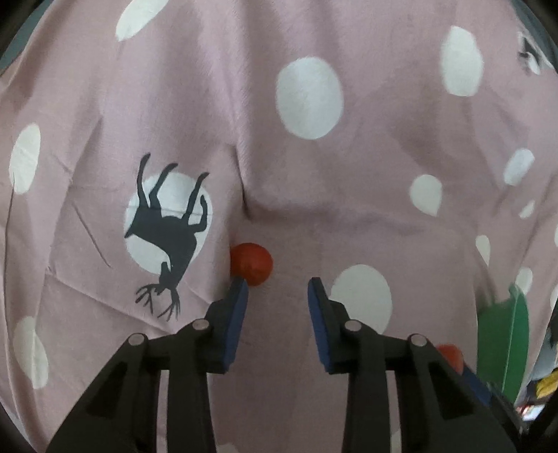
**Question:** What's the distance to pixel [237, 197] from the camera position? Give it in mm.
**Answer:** That's 137 mm.

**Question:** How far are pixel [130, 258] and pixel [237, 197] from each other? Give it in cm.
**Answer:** It's about 8.9 cm.

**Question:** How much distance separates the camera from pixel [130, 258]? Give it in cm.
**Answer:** I'd say 12.8 cm.

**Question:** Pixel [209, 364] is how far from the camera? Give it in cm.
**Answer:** 6.4 cm, roughly.

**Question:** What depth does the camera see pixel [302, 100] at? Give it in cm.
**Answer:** About 15.6 cm from the camera.

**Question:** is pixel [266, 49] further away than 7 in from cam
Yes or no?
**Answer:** No

